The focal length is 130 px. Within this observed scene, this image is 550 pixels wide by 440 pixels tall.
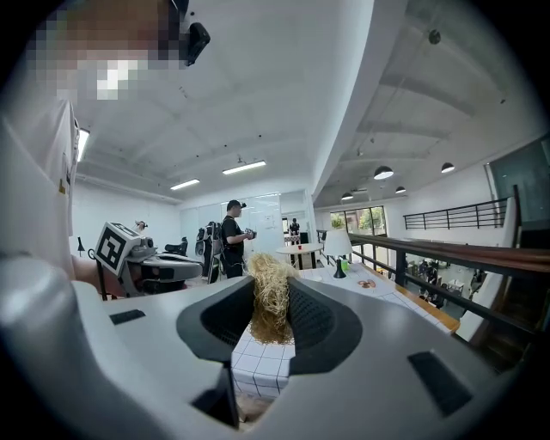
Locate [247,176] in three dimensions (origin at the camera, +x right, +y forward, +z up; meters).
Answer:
(-0.917, 4.528, 1.432)

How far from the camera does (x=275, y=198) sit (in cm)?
427.6

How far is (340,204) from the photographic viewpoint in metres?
6.09

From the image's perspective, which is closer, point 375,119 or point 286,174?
point 375,119

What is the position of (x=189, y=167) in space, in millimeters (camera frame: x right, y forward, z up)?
(-2963, 4040, 1760)

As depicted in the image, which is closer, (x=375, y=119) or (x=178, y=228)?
(x=375, y=119)

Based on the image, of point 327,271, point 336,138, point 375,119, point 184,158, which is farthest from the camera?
point 184,158

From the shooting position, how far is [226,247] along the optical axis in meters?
1.68

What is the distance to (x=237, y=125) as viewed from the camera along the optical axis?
278.5cm

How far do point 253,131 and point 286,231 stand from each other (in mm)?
4007

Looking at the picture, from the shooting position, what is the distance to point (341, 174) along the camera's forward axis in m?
5.38

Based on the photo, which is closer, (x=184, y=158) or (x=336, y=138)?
(x=336, y=138)

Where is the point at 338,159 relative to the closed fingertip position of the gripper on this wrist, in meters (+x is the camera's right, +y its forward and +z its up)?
(1.042, 1.735, 0.955)

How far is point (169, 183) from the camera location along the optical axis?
4.46 metres

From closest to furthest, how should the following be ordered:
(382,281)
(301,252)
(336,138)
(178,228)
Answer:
(382,281)
(336,138)
(301,252)
(178,228)

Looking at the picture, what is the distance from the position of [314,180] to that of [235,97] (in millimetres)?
2785

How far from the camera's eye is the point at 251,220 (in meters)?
4.40

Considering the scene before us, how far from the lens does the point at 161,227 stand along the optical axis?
422.7cm

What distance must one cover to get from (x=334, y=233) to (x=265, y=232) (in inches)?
136.89

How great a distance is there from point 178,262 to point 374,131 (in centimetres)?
465.1

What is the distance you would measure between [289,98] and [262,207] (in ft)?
10.33

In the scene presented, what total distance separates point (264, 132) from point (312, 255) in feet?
10.57

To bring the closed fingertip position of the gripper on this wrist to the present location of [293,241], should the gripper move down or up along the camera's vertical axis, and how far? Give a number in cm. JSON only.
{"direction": "down", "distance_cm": 102.8}

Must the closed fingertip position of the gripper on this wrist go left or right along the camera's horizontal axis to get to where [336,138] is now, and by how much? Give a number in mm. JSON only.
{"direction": "right", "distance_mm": 779}

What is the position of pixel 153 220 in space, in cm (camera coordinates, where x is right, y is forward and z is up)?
(-455.4, 396.5, -15.4)

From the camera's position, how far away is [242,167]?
3.20 meters

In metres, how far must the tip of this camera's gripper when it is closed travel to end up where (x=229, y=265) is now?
1.75
